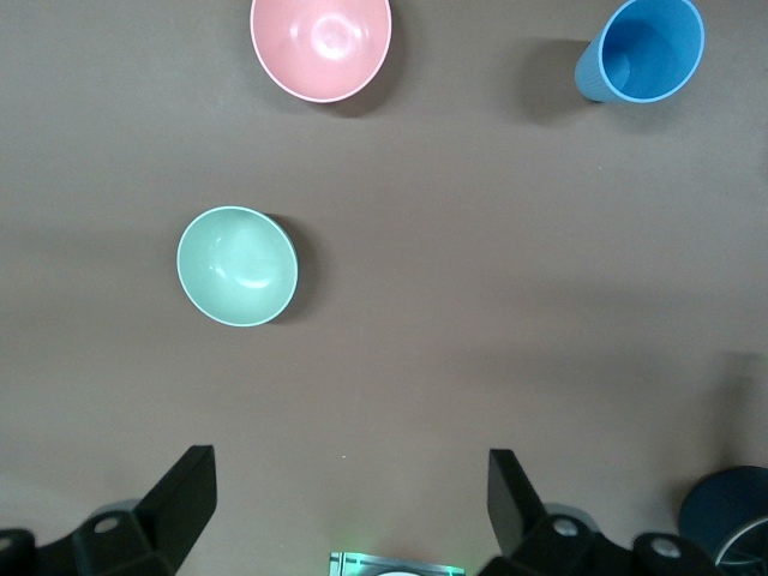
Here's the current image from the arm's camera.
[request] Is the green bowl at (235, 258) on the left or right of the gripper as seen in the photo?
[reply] left
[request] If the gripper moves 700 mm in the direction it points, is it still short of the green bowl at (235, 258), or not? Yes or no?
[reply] no
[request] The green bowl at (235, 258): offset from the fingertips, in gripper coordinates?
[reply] left: 166 mm, up: 51 mm, forward: 401 mm
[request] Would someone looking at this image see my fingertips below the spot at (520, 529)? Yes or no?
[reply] no
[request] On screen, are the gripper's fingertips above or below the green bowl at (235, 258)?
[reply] below
